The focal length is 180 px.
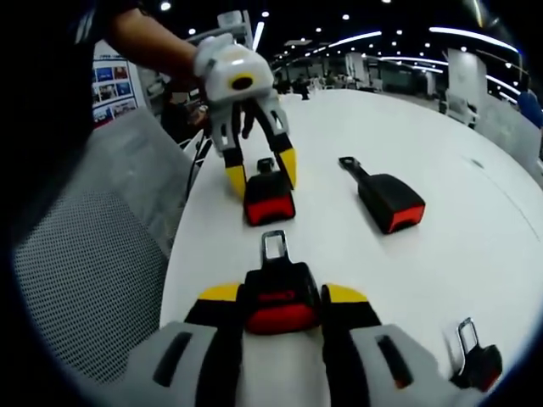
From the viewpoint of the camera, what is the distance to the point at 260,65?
5.30 inches

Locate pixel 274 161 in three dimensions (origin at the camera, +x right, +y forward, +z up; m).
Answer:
(-0.006, 0.298, 0.080)

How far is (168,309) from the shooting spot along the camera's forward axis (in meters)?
0.122

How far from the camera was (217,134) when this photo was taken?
19.5cm

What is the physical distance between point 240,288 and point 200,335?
0.051 metres

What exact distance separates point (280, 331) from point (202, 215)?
0.563 ft

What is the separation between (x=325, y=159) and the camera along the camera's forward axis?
276 millimetres

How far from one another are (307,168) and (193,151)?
616mm

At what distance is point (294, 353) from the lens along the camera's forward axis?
0.090 m

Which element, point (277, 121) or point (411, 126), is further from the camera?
point (411, 126)

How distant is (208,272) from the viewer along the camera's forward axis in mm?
151

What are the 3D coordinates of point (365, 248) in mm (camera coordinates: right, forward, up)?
(77, 144, -36)

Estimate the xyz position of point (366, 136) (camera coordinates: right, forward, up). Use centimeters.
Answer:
(19.2, 33.7, 15.6)

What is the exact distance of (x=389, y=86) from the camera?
3.754 m

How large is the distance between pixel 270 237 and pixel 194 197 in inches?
6.14

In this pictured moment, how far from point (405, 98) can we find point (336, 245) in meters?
5.876

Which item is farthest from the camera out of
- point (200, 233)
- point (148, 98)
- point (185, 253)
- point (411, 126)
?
point (148, 98)

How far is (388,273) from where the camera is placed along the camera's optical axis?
12.0cm

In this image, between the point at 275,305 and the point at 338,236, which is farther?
the point at 338,236

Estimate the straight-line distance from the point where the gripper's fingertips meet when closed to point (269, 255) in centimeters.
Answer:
3.6

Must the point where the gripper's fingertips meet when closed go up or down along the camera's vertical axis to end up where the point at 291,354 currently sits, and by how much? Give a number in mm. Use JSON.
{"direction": "down", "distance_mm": 36}

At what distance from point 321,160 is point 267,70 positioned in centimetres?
16.9

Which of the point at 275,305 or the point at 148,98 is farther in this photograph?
the point at 148,98

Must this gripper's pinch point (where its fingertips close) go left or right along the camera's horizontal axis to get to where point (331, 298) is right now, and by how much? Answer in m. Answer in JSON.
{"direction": "right", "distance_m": 0.026}

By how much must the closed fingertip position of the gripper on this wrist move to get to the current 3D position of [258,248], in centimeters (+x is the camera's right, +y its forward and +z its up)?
(-2.3, 4.0, 2.4)

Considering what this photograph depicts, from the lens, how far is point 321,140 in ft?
1.127

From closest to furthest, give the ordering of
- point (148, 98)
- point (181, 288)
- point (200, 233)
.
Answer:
point (181, 288) → point (200, 233) → point (148, 98)
